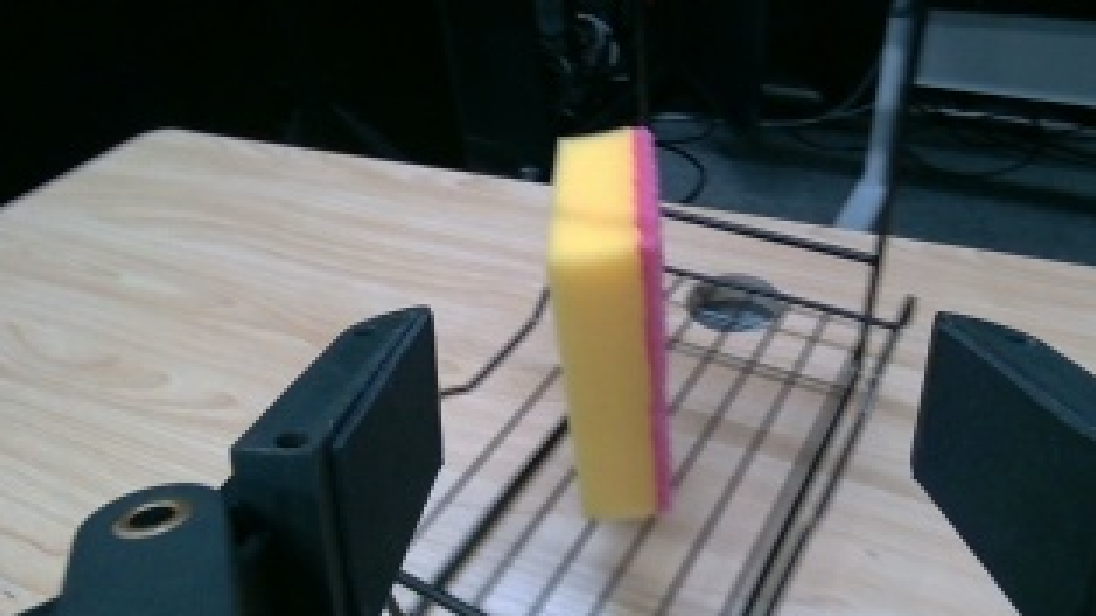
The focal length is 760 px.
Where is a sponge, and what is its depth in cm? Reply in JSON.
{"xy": [604, 225], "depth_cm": 19.8}
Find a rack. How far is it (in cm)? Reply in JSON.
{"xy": [639, 603], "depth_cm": 27.3}
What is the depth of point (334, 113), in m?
1.50
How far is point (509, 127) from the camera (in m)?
1.61
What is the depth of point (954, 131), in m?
1.85
